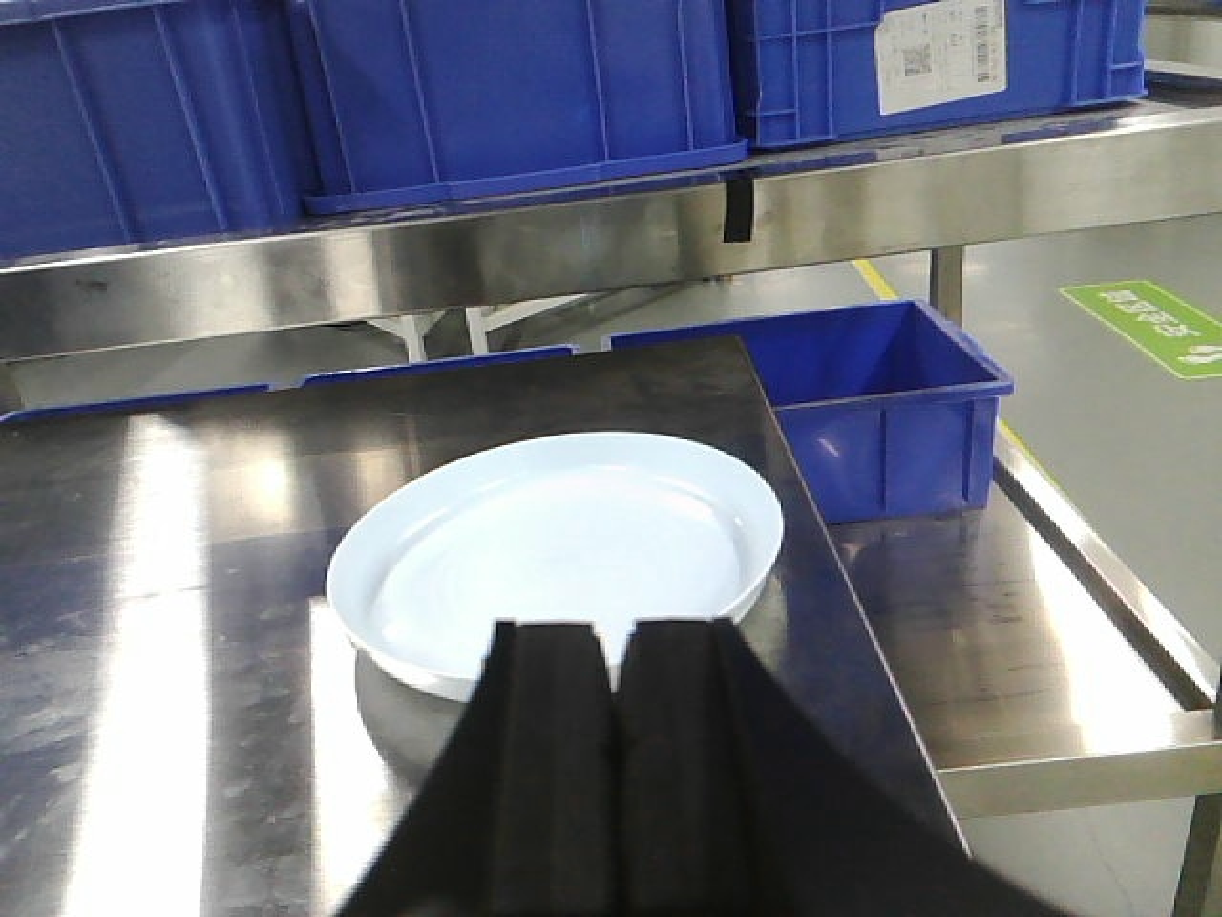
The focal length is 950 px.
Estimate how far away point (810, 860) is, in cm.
7.1
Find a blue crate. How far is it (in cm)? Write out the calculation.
Position in the image: (808, 62)
Endpoints: (736, 74), (1142, 74)
Size in the image = 1142 - 736 = 406 px
True size ~ 28.8 cm
Depth = focal length * true size / size in the image = 950 * 28.8 / 406 = 67.4 cm
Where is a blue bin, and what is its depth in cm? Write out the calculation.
Position in the image: (443, 100)
Endpoints: (307, 107), (728, 72)
Size in the image = sqrt((728 - 307)**2 + (107 - 72)**2) = 422 px
True size ~ 31.4 cm
Depth = focal length * true size / size in the image = 950 * 31.4 / 422 = 70.7 cm
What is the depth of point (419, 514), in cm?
43.7
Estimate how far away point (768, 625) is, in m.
0.350
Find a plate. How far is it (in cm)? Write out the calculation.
Position in the image: (608, 530)
Endpoints: (331, 604), (779, 508)
Size in the image = sqrt((779 - 331)**2 + (604 - 508)**2) = 458 px
True size ~ 18.0 cm
Depth = focal length * true size / size in the image = 950 * 18.0 / 458 = 37.3 cm
